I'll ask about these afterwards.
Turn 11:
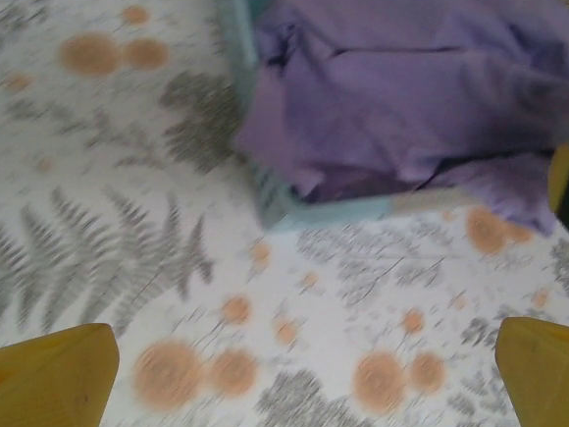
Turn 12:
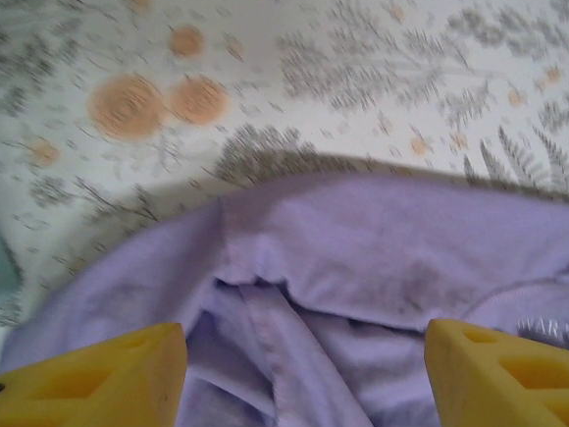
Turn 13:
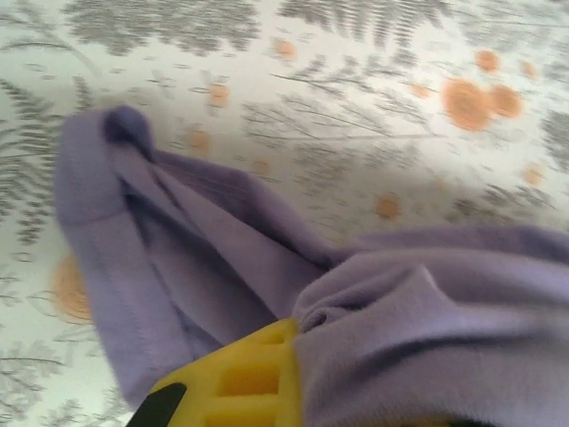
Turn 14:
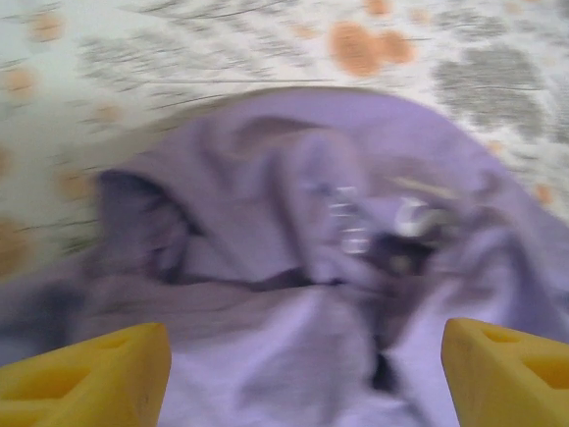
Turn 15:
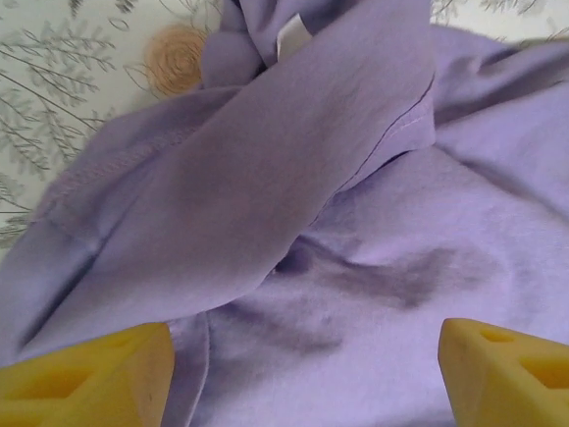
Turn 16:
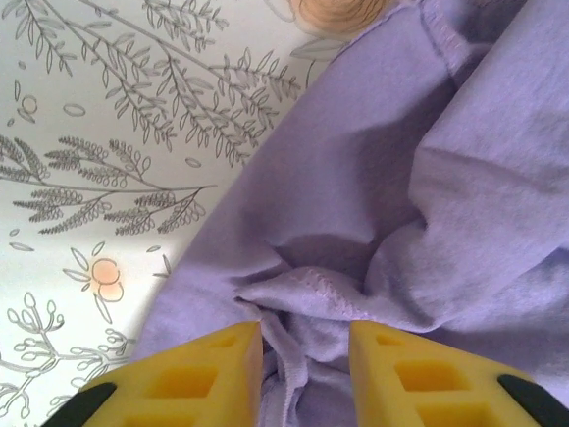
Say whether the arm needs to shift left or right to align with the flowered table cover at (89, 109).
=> left
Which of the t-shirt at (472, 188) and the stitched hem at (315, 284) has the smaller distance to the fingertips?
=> stitched hem
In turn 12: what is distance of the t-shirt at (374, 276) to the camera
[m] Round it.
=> 0.24
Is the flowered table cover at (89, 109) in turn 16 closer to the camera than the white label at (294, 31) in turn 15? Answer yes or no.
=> Yes.
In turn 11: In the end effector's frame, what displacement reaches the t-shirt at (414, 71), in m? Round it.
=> right by 0.08, up by 0.04, forward by 0.20
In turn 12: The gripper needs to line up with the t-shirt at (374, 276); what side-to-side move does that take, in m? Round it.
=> right by 0.04
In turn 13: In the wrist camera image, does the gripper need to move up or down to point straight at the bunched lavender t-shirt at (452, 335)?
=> up
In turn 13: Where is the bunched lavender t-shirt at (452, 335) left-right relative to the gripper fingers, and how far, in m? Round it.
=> right by 0.03
